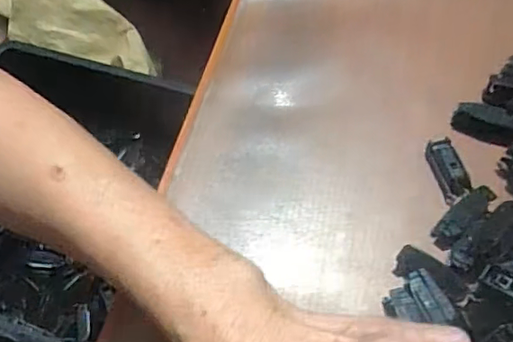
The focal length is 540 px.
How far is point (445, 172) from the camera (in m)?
0.386
